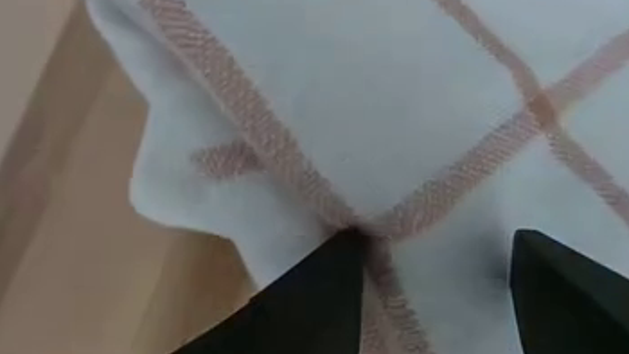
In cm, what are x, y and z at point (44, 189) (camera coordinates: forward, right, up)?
(13.8, -6.1, -0.3)

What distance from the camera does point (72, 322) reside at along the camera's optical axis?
5.39 inches

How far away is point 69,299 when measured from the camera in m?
0.14

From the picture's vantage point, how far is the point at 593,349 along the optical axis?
0.228 ft

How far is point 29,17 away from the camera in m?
0.14

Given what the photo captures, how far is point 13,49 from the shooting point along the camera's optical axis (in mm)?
138

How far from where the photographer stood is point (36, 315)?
13.7 cm

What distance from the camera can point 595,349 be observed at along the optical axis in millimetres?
69

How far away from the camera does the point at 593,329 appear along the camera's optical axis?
0.07 meters

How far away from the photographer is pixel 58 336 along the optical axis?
0.14 m
